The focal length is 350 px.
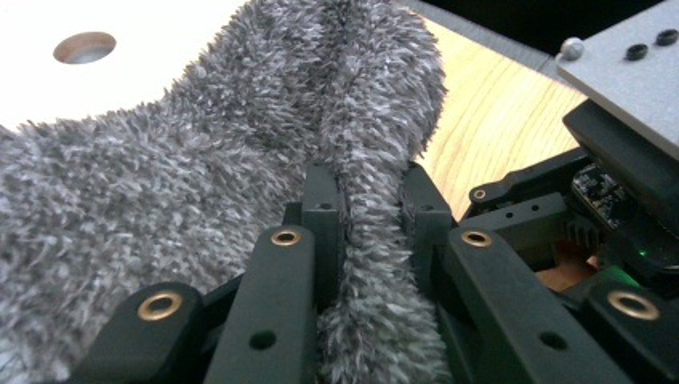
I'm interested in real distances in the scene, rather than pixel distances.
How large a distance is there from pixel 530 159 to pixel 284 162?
0.199 m

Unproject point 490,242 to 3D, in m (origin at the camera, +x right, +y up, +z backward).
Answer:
(0.032, -0.011, -0.074)

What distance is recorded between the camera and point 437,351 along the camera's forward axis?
0.072m

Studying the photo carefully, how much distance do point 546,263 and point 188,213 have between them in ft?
0.521

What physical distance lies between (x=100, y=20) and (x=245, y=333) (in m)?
0.384

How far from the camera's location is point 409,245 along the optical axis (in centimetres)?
8.9

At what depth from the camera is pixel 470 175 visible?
0.829ft

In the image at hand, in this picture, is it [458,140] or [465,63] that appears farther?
[465,63]

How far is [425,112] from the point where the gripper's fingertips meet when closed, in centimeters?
3.0

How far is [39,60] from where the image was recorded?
0.286 m

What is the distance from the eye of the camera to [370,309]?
7.9 cm

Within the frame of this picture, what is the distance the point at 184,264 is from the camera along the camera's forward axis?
13.0 centimetres

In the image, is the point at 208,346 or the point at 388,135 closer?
the point at 208,346

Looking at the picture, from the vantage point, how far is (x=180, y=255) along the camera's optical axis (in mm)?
133

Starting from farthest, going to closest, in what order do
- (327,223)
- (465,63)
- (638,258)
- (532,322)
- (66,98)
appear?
(465,63), (66,98), (638,258), (327,223), (532,322)

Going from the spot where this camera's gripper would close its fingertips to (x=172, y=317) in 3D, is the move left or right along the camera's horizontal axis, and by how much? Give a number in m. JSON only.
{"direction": "left", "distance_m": 0.032}

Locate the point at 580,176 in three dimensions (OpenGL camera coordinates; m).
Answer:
(0.095, 0.006, -0.136)

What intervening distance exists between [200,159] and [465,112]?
0.215m

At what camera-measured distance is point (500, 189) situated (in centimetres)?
16.4

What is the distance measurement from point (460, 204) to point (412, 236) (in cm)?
16.5

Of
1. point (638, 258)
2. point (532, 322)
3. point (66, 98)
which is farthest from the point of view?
point (66, 98)

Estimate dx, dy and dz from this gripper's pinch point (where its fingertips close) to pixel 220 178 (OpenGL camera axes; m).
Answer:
(-0.059, 0.002, -0.050)

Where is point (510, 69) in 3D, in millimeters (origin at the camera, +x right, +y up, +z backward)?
(157, 113, -319)

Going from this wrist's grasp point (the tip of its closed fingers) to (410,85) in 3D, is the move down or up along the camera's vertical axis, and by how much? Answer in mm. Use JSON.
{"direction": "up", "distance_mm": 29}

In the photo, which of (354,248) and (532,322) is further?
(354,248)

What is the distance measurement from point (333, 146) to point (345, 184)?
1.3 centimetres

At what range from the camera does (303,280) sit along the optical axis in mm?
64
